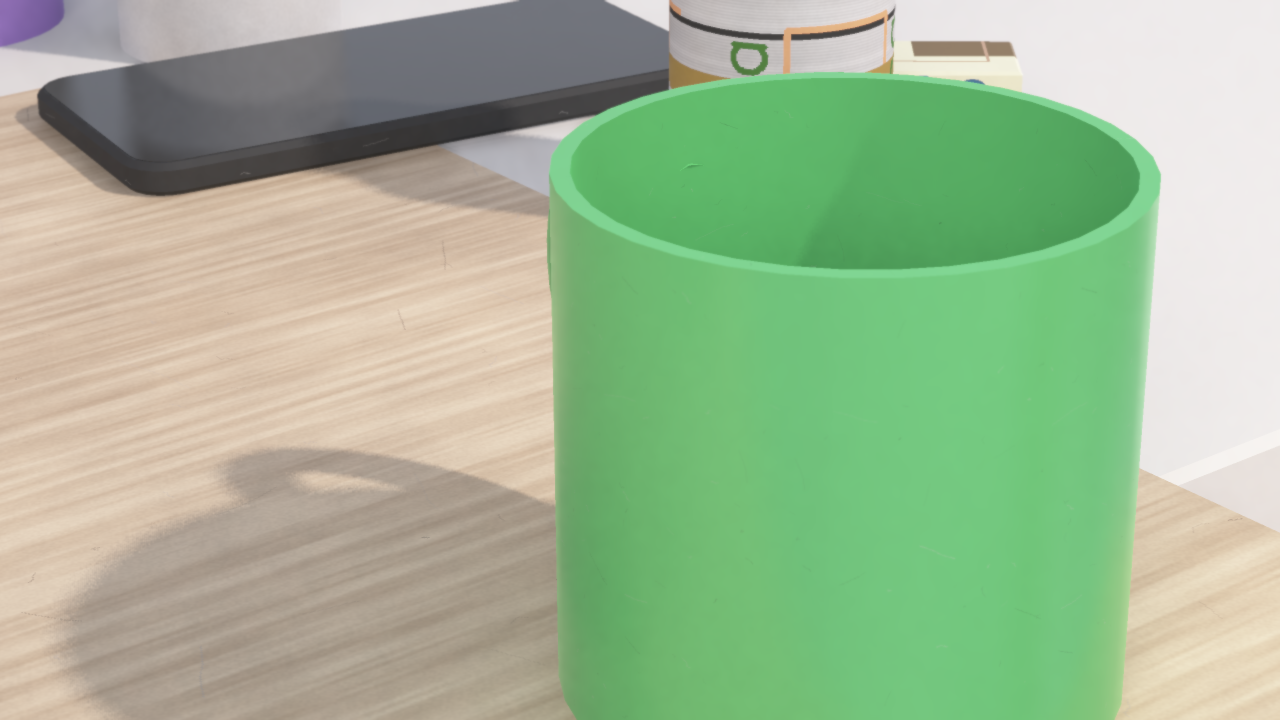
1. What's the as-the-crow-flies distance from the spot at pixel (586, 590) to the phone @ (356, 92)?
approx. 11.6 in
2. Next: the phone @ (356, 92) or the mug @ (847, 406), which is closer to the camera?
the mug
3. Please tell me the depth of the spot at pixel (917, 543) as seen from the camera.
approx. 14.9 in
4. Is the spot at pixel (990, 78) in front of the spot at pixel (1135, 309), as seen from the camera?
nope
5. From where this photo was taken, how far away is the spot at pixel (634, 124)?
approx. 16.8 in
